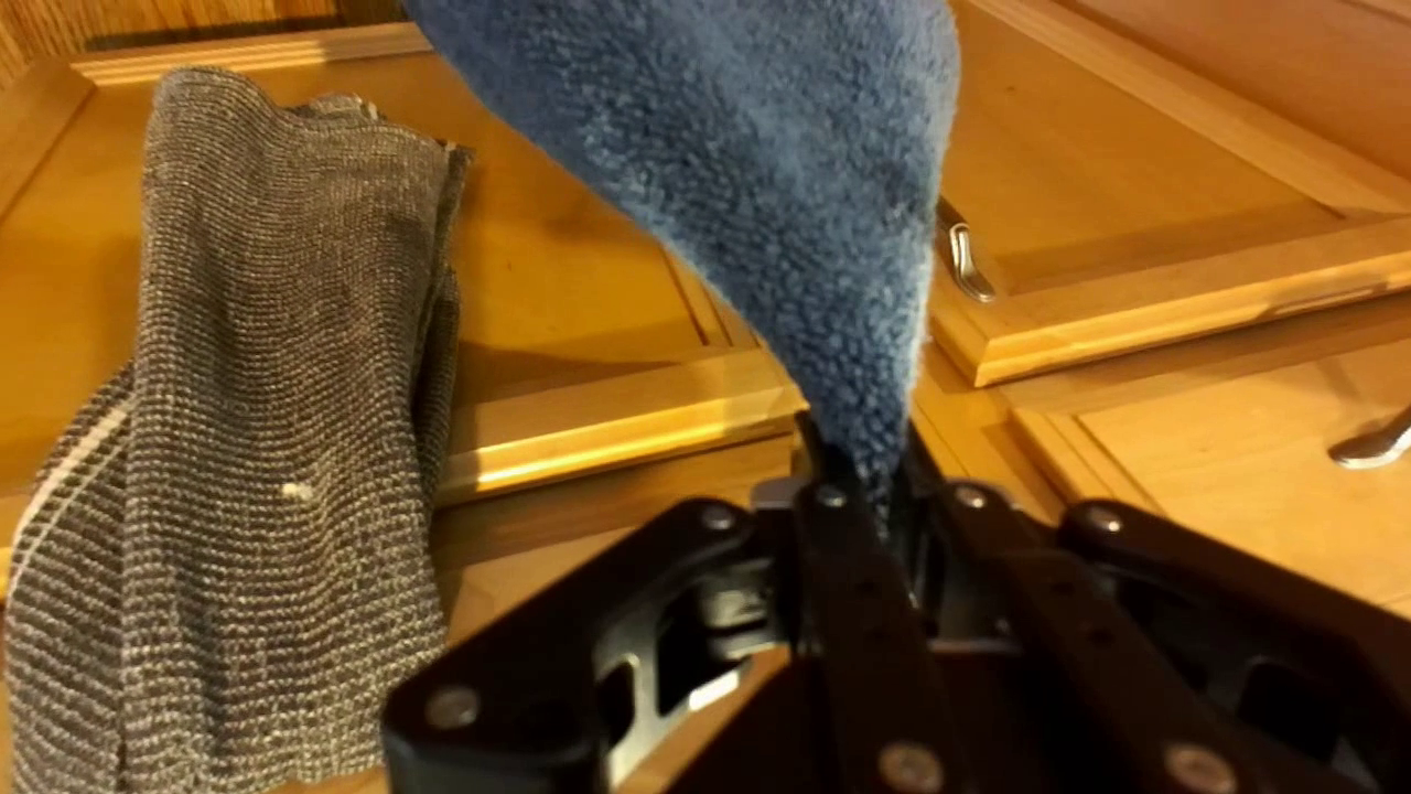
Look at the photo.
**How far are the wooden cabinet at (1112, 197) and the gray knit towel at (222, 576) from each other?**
48.2cm

